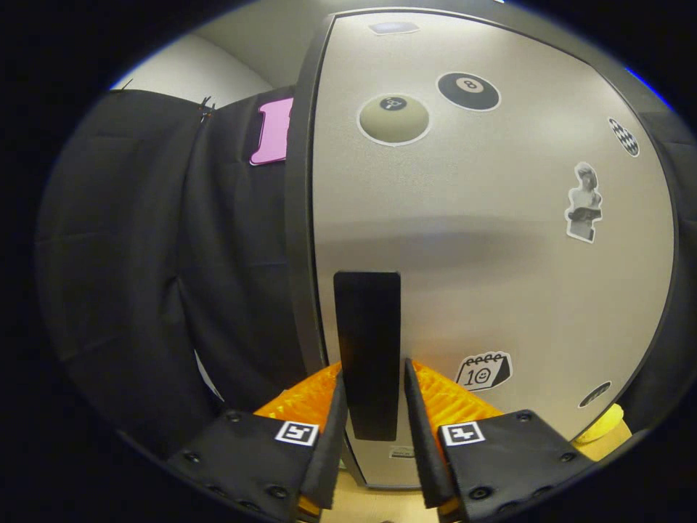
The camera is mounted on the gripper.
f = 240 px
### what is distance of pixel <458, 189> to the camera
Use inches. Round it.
5in

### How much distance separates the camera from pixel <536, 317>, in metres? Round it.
0.12m

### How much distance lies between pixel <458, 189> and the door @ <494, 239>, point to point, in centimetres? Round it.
4cm

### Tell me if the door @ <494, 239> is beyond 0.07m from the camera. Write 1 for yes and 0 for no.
1

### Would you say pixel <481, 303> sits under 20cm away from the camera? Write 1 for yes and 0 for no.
1

